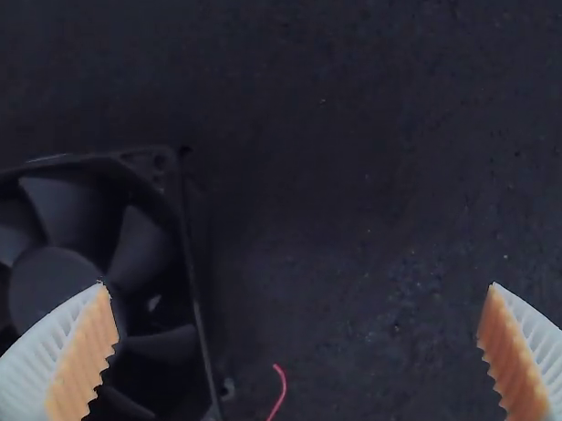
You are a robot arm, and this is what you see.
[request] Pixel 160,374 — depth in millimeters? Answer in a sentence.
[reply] Measured from the camera, pixel 160,374 is 145 millimetres away.
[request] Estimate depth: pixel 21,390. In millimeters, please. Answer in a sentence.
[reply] From the viewpoint of this photo, pixel 21,390 is 86 millimetres away.
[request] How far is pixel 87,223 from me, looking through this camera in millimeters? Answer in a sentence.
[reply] The range from the camera to pixel 87,223 is 136 millimetres.
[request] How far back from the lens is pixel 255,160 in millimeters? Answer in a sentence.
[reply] The photo places pixel 255,160 at a depth of 153 millimetres.
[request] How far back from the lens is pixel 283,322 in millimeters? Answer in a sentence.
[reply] In camera coordinates, pixel 283,322 has a depth of 162 millimetres.
